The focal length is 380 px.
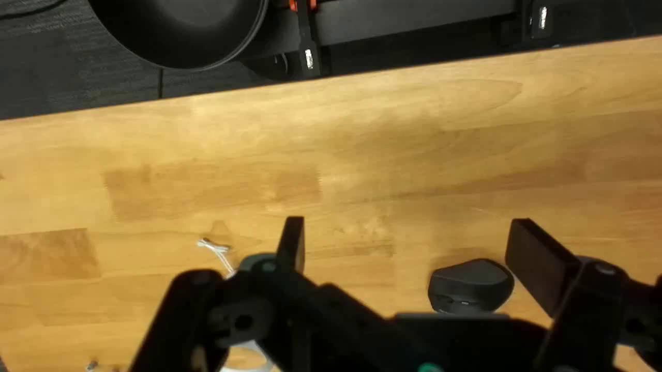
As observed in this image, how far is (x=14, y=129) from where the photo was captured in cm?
46.6

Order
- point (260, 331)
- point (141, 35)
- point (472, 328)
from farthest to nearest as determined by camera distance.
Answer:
point (141, 35)
point (260, 331)
point (472, 328)

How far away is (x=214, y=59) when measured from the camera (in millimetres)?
514

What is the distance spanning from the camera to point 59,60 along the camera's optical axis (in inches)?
54.26

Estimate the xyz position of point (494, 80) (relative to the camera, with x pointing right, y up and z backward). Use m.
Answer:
(0.169, 0.112, -0.393)

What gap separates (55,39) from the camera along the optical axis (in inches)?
53.27

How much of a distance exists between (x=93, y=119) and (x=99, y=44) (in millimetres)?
1124

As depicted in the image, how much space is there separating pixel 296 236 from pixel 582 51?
38.7 centimetres

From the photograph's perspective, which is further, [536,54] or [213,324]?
[536,54]

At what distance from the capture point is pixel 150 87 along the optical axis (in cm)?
137.1

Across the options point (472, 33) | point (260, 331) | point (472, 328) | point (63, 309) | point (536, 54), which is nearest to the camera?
point (472, 328)

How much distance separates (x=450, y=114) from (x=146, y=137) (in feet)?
1.155

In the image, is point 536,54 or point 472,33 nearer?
point 536,54

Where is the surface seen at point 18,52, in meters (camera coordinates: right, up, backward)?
(-1.144, 0.495, -1.388)

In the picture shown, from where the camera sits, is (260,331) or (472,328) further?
(260,331)

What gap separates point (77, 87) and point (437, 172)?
4.855 feet

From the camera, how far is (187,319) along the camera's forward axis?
9.1cm

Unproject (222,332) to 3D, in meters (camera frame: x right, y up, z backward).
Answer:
(-0.032, -0.043, -0.111)

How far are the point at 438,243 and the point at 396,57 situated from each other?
0.896m

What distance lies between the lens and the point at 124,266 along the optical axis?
52.4 cm

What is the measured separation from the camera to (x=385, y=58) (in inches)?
47.98

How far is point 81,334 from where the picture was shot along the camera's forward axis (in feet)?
1.893

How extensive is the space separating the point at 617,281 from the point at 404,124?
32.4cm
